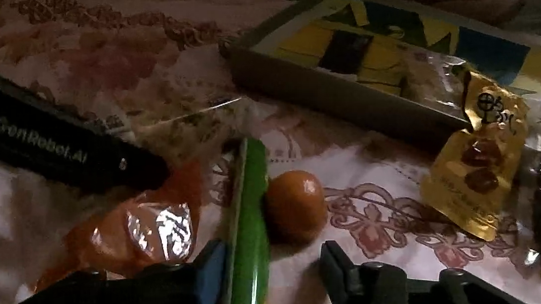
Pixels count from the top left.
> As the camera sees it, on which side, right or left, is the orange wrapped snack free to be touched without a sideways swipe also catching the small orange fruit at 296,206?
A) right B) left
B) left
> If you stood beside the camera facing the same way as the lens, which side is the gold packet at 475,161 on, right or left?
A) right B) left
A) right
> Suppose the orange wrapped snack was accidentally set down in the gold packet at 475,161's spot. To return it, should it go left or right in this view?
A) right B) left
B) left
